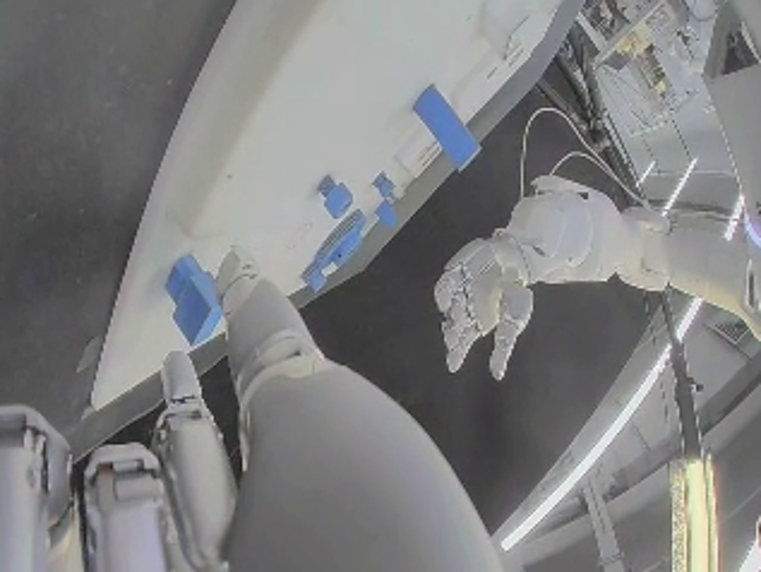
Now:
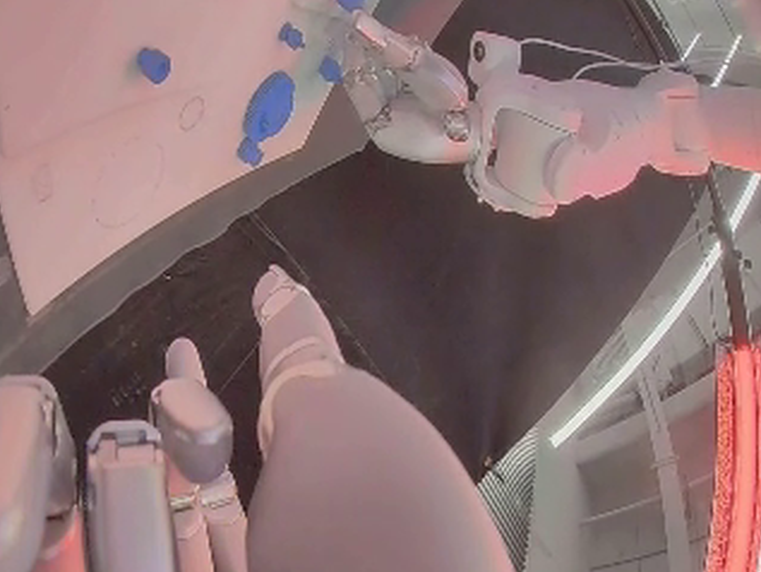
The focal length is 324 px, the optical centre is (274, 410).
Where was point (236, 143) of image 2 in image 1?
[305, 266]
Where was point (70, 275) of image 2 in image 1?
[145, 372]
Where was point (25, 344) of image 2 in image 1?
[71, 438]
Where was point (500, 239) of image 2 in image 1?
[470, 364]
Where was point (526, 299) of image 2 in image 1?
[490, 420]
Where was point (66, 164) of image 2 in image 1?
[204, 257]
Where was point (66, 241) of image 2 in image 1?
[160, 337]
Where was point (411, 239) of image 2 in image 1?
[390, 358]
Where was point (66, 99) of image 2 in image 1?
[269, 197]
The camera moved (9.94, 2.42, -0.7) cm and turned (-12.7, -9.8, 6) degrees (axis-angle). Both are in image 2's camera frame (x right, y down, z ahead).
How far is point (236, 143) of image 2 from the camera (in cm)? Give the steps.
In image 1: (305, 266)
Lens distortion: too large to triangulate
Estimated depth ≈ 27.0 cm
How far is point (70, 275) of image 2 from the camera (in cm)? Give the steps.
In image 1: (145, 372)
Lens distortion: too large to triangulate
Estimated depth ≈ 20.3 cm
